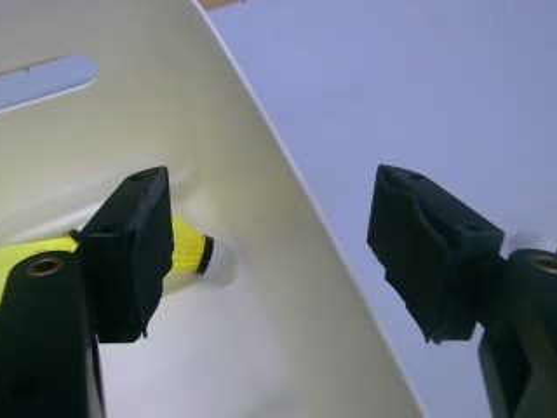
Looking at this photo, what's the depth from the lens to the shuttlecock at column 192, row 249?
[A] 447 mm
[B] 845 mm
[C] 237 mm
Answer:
C
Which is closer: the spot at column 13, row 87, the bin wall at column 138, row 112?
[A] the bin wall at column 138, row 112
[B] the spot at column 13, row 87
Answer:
A
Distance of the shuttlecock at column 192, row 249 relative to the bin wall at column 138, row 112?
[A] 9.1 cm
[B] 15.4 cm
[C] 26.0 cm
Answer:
A
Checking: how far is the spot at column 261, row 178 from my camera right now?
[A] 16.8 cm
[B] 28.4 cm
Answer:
A
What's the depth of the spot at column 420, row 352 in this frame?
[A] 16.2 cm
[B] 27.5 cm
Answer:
B
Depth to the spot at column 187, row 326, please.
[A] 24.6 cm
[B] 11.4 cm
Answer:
A
